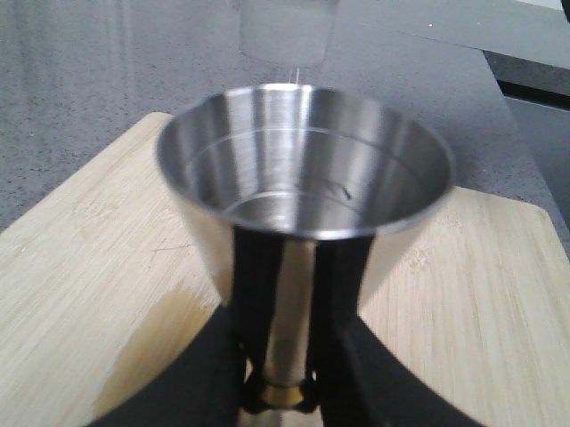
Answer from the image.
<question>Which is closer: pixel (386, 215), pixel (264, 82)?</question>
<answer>pixel (386, 215)</answer>
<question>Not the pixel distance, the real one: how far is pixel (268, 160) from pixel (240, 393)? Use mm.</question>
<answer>approximately 52mm</answer>
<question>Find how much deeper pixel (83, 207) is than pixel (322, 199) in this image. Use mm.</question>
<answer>approximately 130mm</answer>
